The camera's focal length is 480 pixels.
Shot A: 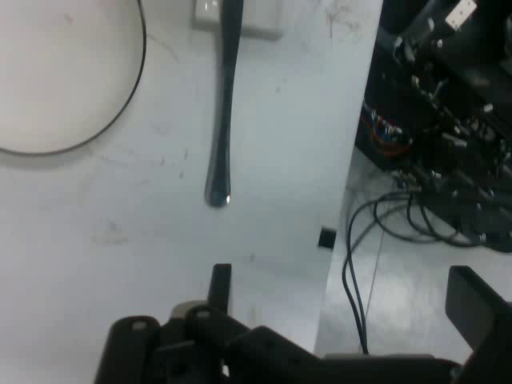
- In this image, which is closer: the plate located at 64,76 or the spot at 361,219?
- the plate located at 64,76
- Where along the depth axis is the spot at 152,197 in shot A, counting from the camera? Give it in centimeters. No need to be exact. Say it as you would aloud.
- forty-one centimetres
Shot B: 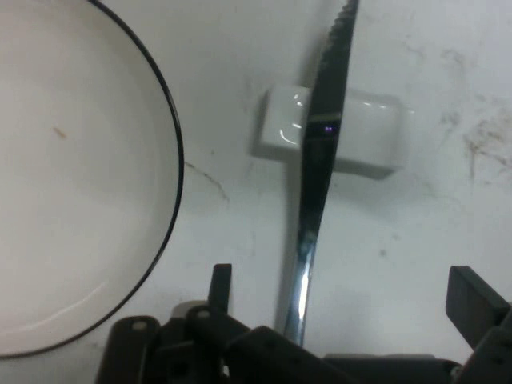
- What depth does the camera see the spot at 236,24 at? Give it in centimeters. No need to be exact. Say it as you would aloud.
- twenty-five centimetres
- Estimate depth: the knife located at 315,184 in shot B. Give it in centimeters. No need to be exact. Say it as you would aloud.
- twenty-four centimetres
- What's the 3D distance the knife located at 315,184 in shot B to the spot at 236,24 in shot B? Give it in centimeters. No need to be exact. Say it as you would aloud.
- nine centimetres
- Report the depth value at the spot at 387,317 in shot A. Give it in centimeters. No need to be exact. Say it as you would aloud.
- one hundred eighteen centimetres
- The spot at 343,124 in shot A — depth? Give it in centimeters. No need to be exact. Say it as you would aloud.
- forty-one centimetres
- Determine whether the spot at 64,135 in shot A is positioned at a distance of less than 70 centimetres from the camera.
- yes
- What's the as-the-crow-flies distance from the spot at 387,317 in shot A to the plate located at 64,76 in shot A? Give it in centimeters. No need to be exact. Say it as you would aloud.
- one hundred centimetres
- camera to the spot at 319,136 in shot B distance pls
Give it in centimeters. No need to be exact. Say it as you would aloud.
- twenty-four centimetres
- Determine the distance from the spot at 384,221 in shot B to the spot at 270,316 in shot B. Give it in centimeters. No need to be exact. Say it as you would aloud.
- eight centimetres
